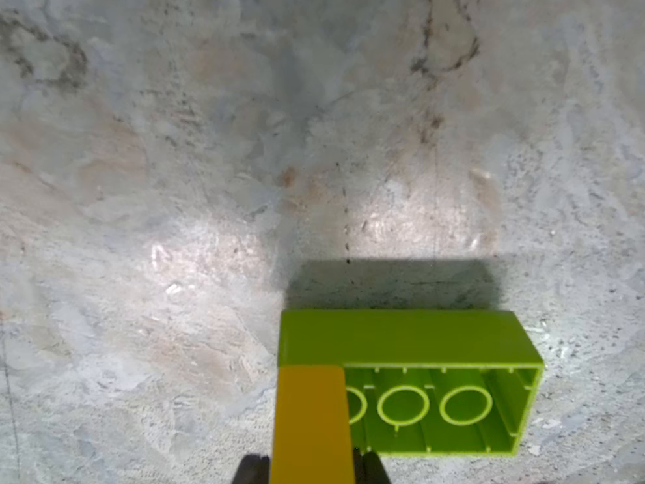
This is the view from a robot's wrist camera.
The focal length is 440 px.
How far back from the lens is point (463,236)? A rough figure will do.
12 cm.
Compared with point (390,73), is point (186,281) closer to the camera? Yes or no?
No.
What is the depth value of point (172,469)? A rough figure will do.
16 cm.
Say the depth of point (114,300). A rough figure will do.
12 cm.
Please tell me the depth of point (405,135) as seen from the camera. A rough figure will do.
11 cm.
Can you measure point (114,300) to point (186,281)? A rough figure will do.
2 cm.
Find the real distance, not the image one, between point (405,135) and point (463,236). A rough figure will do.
3 cm.
